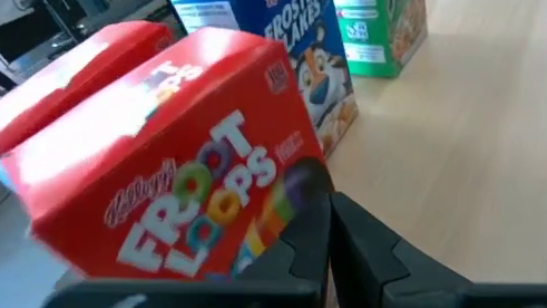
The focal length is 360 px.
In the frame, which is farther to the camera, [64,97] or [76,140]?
[64,97]

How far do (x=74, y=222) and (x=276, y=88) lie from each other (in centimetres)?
6.0

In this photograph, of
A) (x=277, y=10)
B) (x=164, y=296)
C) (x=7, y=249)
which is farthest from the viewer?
(x=7, y=249)

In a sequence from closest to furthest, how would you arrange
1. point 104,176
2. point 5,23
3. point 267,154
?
point 104,176 → point 267,154 → point 5,23

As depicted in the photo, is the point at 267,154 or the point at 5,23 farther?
the point at 5,23

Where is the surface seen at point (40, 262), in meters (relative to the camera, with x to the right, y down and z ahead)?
(-1.119, 0.523, 1.819)

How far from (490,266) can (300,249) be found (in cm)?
12.4

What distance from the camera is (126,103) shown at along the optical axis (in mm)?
101

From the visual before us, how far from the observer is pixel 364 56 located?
0.27 meters

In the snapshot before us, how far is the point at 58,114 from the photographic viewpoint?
115mm

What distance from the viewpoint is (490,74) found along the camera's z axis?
233 mm

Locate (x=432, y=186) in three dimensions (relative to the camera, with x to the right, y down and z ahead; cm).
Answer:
(8.6, 1.8, 18.9)

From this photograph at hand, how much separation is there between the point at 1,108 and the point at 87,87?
0.03 meters

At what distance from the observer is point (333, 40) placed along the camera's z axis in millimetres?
205

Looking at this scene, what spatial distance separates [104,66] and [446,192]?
0.545 ft

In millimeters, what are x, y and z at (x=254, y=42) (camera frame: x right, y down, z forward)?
(-5, -31, 102)

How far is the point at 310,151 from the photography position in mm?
119

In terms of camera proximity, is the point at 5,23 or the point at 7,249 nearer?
the point at 7,249

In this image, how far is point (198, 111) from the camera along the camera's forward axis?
92mm

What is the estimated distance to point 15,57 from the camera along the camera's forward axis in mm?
2693

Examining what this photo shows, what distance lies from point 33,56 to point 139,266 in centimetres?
336.4

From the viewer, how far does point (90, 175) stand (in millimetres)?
81

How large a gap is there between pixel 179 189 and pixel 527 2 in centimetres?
32.5
